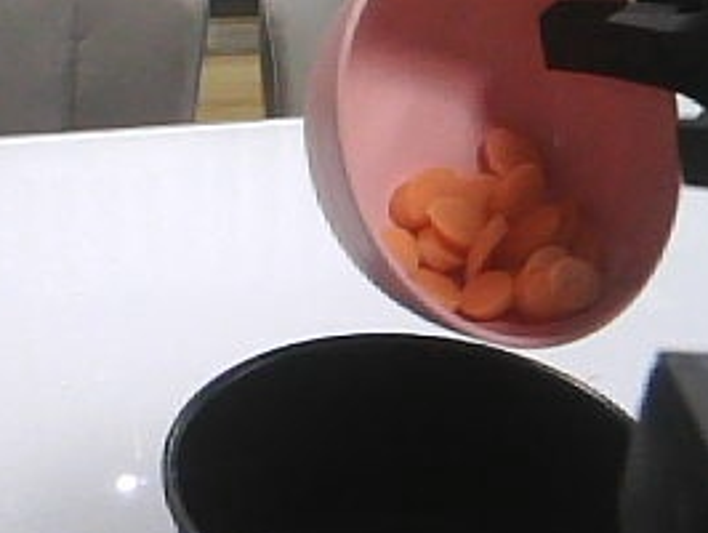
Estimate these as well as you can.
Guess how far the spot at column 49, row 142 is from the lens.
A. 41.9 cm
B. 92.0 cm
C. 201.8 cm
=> B. 92.0 cm
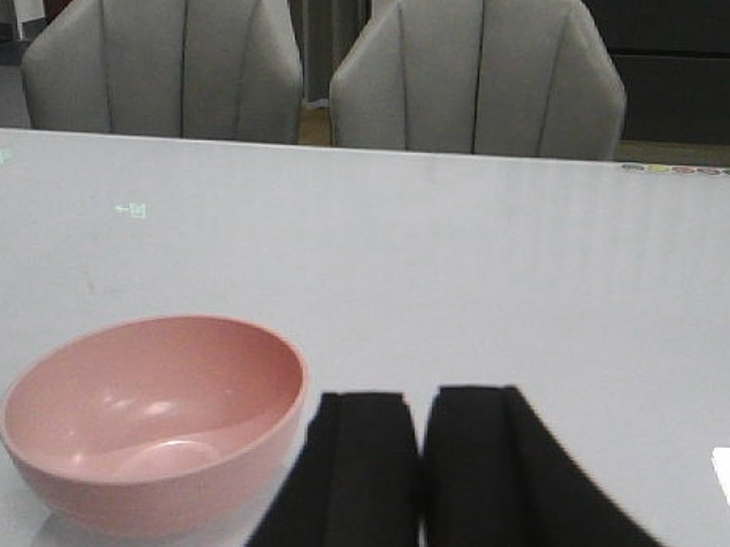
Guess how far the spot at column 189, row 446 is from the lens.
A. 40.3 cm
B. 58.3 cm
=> A. 40.3 cm
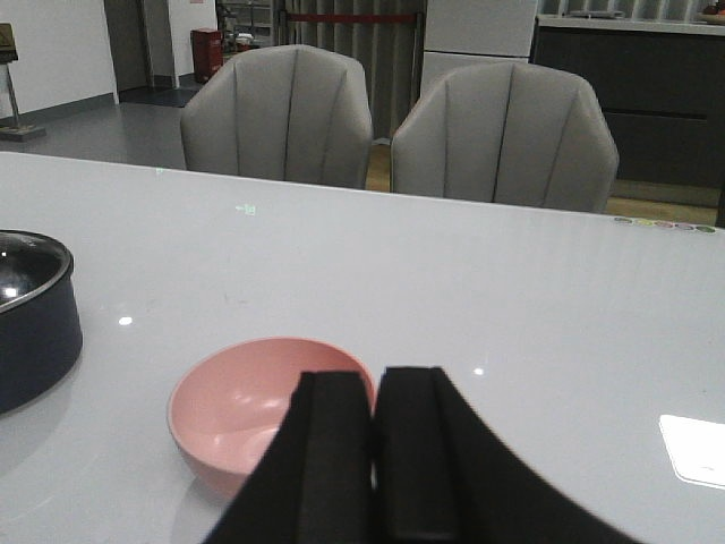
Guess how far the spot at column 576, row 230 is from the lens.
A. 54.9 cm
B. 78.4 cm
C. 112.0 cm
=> B. 78.4 cm
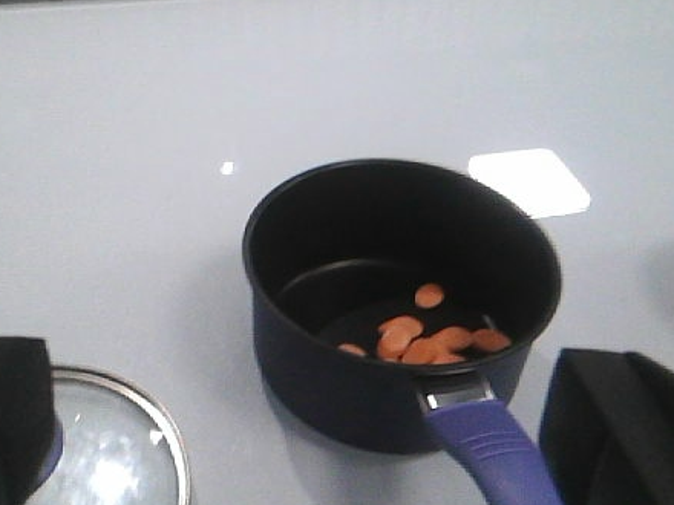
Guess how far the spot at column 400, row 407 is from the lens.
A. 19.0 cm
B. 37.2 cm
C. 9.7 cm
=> B. 37.2 cm
